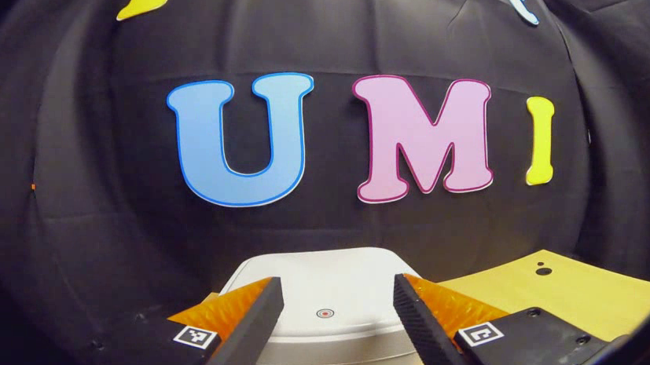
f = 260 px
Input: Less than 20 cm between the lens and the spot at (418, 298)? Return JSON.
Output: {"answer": true}
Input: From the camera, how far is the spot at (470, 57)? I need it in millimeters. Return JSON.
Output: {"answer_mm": 496}
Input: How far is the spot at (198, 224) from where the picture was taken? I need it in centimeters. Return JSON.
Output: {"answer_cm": 54.1}
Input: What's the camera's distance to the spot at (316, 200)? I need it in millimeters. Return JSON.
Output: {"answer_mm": 546}
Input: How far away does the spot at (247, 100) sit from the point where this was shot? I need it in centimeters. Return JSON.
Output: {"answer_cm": 48.3}
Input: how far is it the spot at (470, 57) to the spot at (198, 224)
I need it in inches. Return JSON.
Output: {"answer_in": 32.8}
